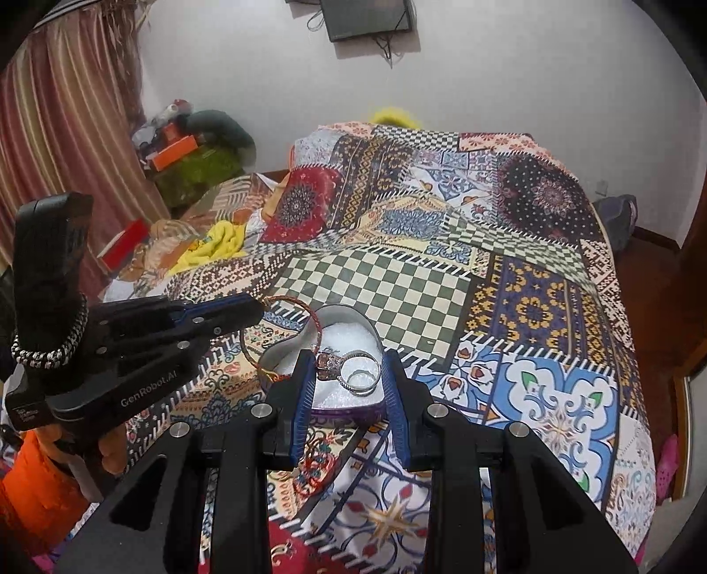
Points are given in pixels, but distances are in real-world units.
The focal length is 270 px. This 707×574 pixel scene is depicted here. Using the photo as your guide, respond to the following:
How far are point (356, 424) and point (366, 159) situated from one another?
563 mm

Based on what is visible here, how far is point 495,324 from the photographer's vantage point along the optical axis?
0.227 m

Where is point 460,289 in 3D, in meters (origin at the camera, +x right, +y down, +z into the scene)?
(0.115, -0.003, 0.255)

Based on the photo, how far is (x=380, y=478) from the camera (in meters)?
0.152

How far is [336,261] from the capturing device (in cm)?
30.2

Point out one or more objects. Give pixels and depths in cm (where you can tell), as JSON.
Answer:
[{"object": "curtain", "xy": [66, 111]}, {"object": "stone ring", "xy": [329, 362]}, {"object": "bedspread", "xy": [530, 309], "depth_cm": 23.0}, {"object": "heart-shaped tin", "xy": [354, 409], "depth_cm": 16.7}, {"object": "bracelet", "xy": [305, 309]}]

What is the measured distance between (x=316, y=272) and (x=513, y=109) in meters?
1.321

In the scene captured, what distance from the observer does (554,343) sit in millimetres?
193

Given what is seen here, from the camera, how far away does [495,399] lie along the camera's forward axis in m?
0.177

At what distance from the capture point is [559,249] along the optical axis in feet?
1.208

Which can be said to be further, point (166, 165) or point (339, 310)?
point (166, 165)

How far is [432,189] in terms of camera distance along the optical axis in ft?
1.659

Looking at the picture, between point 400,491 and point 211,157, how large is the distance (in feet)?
5.842

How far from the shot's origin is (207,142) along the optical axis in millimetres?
1306

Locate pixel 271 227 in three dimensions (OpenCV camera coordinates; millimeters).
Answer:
(-176, -155, 624)

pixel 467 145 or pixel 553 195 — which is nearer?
pixel 553 195

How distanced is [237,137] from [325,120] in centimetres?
57.3

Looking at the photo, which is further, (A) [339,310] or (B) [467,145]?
(B) [467,145]
